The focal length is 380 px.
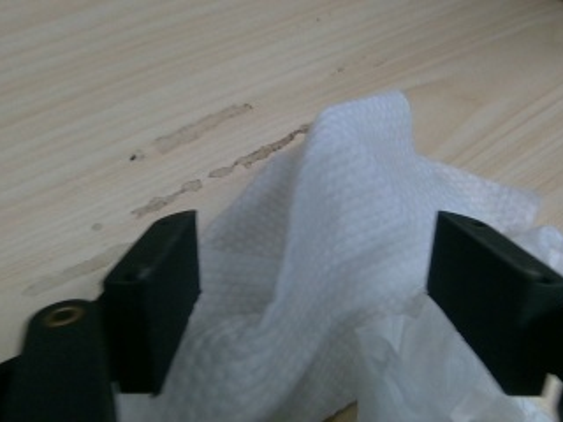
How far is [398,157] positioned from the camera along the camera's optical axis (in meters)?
0.135

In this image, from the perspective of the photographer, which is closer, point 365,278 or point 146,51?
point 365,278

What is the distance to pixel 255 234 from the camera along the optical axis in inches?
4.56

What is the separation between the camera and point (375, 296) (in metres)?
0.121

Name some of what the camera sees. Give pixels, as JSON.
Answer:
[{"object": "round brass ring", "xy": [67, 313]}]

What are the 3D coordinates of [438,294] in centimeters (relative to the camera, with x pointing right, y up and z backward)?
(3.8, -2.0, -9.1)

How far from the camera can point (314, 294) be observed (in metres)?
0.110

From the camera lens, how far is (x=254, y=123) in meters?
0.165

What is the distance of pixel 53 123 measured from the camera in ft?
0.522

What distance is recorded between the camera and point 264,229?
0.116 metres

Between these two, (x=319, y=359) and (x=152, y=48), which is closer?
(x=319, y=359)

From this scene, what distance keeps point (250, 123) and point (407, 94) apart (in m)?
0.074

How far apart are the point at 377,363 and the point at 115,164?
12.2cm

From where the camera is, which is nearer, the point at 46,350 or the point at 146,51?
the point at 46,350

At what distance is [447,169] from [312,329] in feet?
0.309

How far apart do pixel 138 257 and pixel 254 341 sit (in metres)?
0.031

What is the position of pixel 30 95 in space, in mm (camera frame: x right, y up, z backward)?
(-110, 50, -165)

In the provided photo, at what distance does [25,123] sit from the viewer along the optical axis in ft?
0.520
